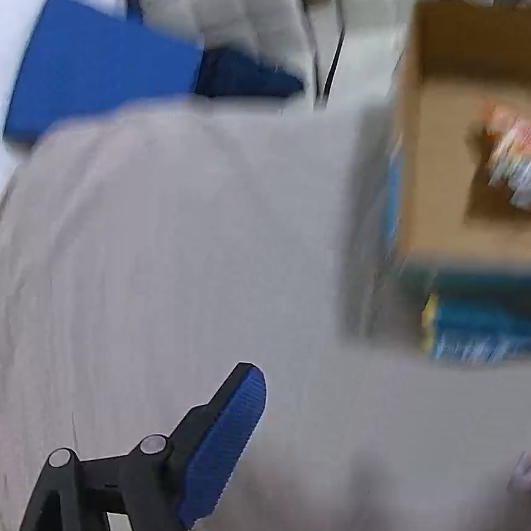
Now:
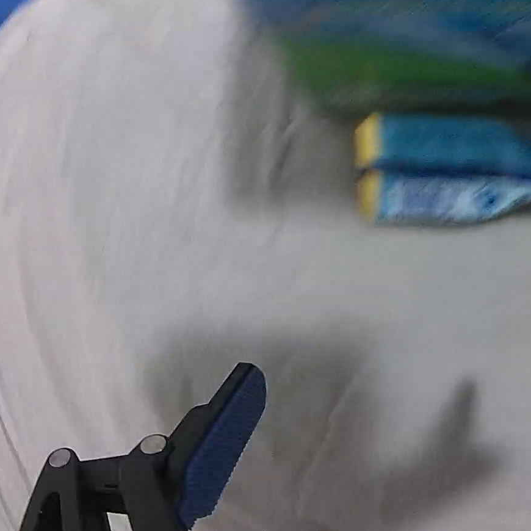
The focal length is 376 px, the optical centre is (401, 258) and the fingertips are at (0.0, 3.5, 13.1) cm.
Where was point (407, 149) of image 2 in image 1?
[450, 316]
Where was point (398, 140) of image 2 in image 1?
[446, 310]
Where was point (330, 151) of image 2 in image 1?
[413, 312]
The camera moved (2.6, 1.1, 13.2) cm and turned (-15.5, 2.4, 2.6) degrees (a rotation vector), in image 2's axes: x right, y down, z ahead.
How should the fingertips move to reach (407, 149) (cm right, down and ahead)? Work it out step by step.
Match in image 1: (450, 316)
Lens distortion: small
Without the rotation = (450, 316) rotated by (15.5, -2.4, -2.6) degrees = (434, 212)
Disparity in y = 212 - 149 = 63 px
Pixels from centre = 212 - 258 = -46 px
Depth = (focal length * move down - pixels from centre * move ahead) / disparity = (376 * 1.1 - (-46) * 13.2) / 63 = (413.6 - (-607.2)) / 63 = 1020.8 / 63 = 16.2 cm
Right of the camera: about 0.3 cm
Down from the camera: about -4.9 cm
From the fingertips = (right, down, depth) - fingertips = (0.3, -4.9, 16.2) - (0.0, 3.5, 13.1) = (0.3, -8.4, 3.1) cm
Would the fingertips close on that exact spot? no
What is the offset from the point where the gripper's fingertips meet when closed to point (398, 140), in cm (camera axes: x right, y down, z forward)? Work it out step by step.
Match in image 1: (446, 310)
Lens distortion: too large to triangulate
Depth: about 15.4 cm
Right of the camera: about -0.1 cm
Down from the camera: about -5.0 cm
From the fingertips = (right, down, depth) - fingertips = (-0.1, -5.0, 15.4) - (0.0, 3.5, 13.1) = (-0.1, -8.5, 2.3) cm
Would the fingertips close on that exact spot? no
